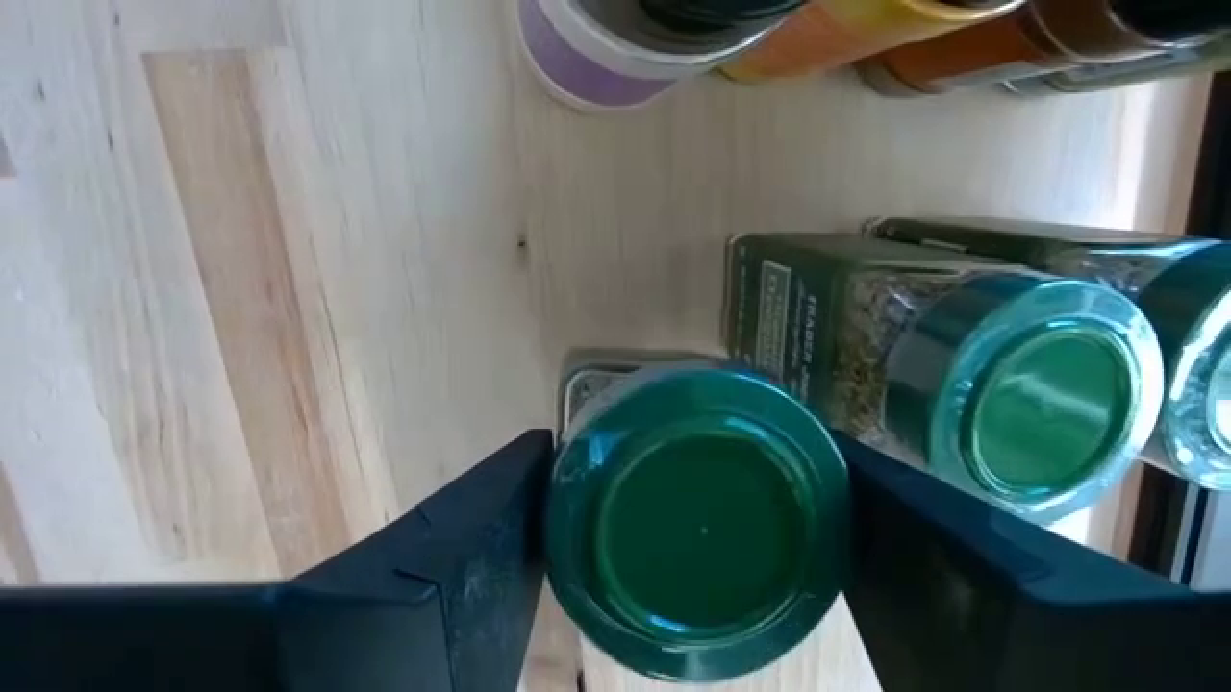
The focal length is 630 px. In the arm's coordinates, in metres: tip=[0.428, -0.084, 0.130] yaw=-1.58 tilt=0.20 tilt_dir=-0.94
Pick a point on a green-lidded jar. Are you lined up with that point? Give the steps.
Green-lidded jar: at (697, 523)
Going straight down, the gripper lands at: (688, 452)
Gap right in the image ~ -0.005 m
Gap up in the image ~ 0.001 m
Image right, in the arm's axes = (cos(yaw), sin(yaw)) = (cos(-1.58), sin(-1.58)) = (-0.009, -1.000)
Image up, in the arm's axes = (-sin(yaw), cos(yaw)) = (1.000, -0.009)
Move = gap right * image right + gap up * image up = -0.005 * (-0.009, -1.000) + 0.001 * (1.000, -0.009) = (0.001, 0.005) m
Target = tip + move = (0.428, -0.084) + (0.001, 0.005) = (0.429, -0.079) m
Distance to move = sqrt(0.001**2 + 0.005**2) = 0.005 m
Lined up (within 0.02 m)? 0.005 < 0.02, so yes
